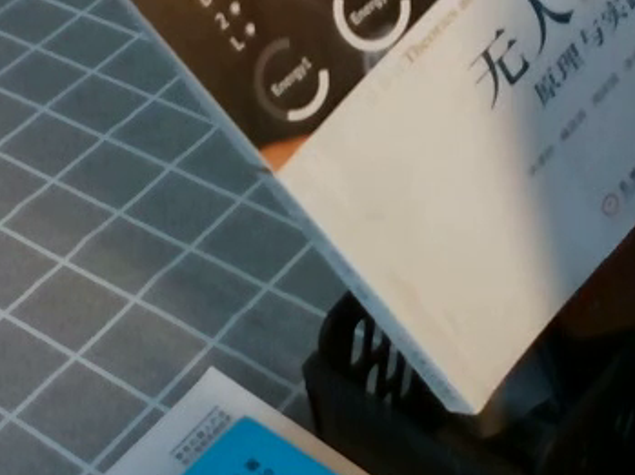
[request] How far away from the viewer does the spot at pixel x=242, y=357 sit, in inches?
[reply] 19.2
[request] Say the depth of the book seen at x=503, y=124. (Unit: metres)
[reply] 0.302
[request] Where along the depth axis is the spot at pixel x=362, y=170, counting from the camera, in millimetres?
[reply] 282
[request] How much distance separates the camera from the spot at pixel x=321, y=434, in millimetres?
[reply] 390
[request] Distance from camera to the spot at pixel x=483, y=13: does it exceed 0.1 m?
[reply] yes
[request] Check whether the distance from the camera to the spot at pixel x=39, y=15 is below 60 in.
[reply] yes
